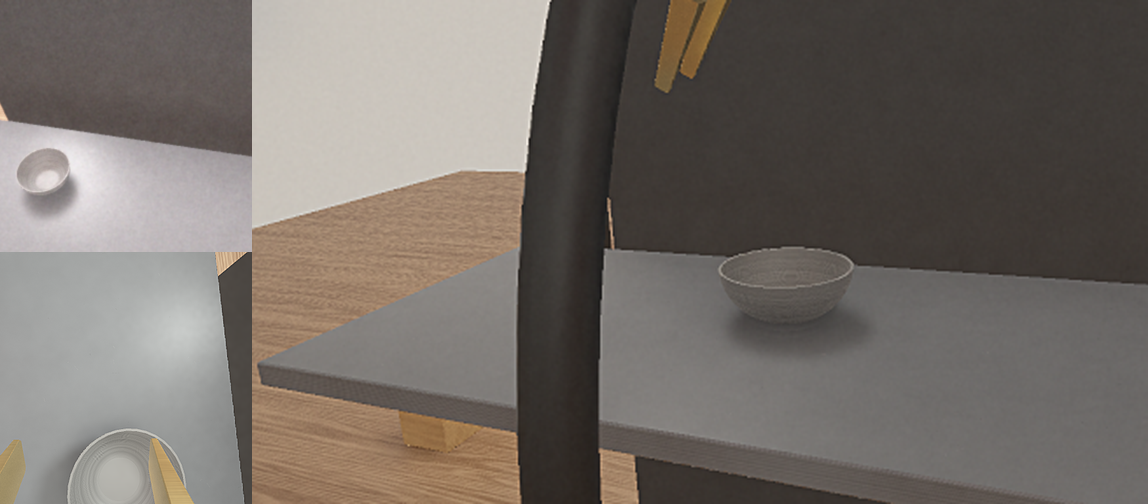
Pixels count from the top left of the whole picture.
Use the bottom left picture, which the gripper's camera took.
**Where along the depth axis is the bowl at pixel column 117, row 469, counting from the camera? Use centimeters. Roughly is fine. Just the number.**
39

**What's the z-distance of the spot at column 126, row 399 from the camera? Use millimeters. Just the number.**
407

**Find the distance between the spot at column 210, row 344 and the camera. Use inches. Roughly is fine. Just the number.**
18

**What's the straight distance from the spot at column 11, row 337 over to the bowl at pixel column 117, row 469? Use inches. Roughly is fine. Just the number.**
10

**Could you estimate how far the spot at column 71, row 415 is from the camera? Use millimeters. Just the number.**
383

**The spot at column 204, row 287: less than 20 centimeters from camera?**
no

